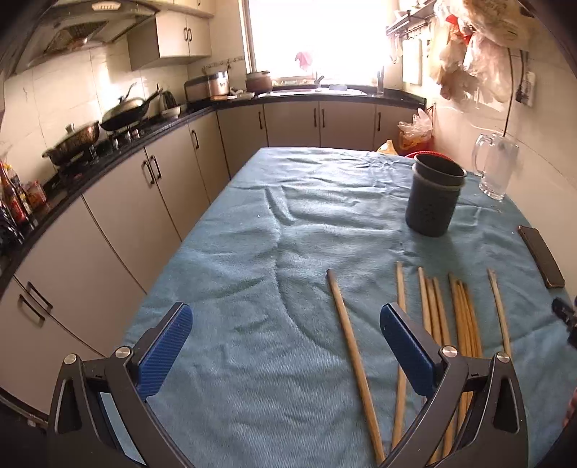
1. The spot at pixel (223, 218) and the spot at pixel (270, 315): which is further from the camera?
My answer is the spot at pixel (223, 218).
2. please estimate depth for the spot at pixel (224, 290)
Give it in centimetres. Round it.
The camera is 24 centimetres from the spot at pixel (224, 290).
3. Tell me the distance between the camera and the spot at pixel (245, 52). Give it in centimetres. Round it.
The camera is 142 centimetres from the spot at pixel (245, 52).
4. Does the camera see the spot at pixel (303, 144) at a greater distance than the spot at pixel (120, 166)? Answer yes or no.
Yes.
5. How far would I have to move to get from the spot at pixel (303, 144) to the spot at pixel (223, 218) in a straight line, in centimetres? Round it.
approx 129 centimetres
